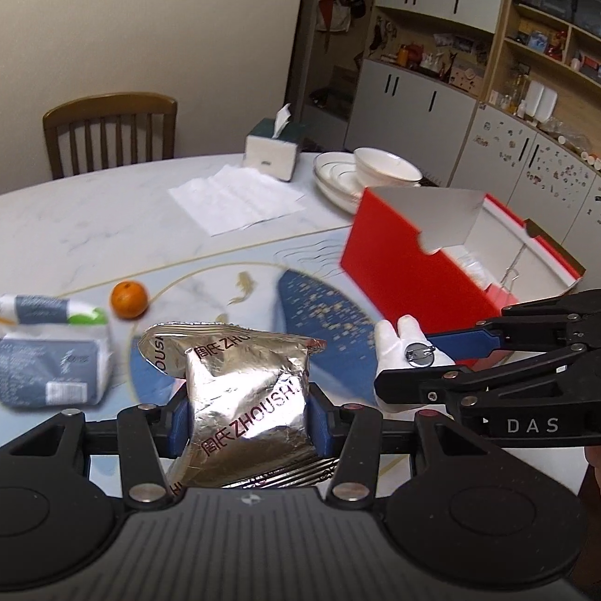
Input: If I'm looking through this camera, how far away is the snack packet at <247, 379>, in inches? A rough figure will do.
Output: 5 inches from the camera.
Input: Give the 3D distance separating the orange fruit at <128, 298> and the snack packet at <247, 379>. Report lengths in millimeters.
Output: roughly 208 millimeters
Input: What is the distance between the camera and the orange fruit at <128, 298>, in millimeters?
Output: It's about 306 millimeters away.
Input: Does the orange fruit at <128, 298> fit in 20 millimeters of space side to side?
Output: no
